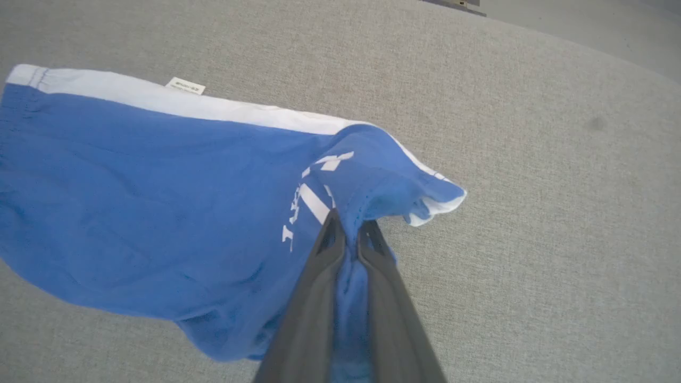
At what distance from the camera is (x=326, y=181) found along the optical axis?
0.372ft

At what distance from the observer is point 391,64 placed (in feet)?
0.721

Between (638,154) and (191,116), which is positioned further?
(638,154)

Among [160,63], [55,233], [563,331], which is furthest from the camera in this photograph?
[160,63]

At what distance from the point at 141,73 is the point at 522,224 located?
0.317 metres

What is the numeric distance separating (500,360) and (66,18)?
1.448 feet

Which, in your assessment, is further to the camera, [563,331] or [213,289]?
[563,331]

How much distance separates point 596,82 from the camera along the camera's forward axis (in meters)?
0.236

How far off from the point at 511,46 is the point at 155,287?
0.343 meters

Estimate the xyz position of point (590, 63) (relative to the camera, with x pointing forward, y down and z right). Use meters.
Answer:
(0.243, -0.123, 0.240)

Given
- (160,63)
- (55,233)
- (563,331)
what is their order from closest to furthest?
(55,233), (563,331), (160,63)

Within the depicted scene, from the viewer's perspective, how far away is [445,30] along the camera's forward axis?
0.780 ft

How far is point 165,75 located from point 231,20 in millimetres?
74

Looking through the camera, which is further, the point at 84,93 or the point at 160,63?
the point at 160,63

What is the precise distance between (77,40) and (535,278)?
0.410 meters

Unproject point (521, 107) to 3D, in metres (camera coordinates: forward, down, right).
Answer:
(0.219, -0.070, 0.151)

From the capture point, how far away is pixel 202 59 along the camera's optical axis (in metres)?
0.209

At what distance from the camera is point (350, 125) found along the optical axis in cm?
19.0

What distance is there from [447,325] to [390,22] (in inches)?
9.89

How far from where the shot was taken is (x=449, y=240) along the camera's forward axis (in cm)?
18.6

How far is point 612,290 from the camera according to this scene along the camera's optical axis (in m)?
0.192

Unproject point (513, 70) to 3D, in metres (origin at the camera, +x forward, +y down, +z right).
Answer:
(0.229, -0.106, 0.151)

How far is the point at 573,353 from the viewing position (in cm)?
18.0
